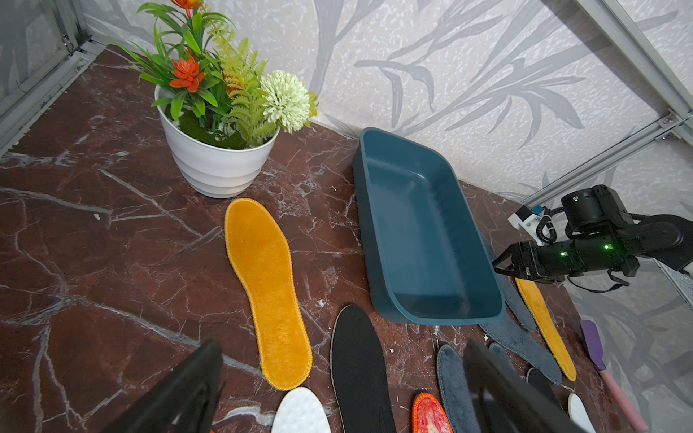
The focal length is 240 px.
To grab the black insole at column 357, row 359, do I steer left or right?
Right.
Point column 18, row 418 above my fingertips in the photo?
No.
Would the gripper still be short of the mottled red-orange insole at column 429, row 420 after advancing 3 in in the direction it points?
Yes.
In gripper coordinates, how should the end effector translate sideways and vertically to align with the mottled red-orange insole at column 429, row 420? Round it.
11 cm to the right, 29 cm down.
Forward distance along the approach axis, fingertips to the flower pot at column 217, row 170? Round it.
21 cm.
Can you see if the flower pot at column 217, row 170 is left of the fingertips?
Yes.
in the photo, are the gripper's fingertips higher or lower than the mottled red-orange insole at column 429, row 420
Higher.
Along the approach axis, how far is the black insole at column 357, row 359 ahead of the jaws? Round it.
14 cm.
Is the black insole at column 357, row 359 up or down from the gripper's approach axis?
Down.
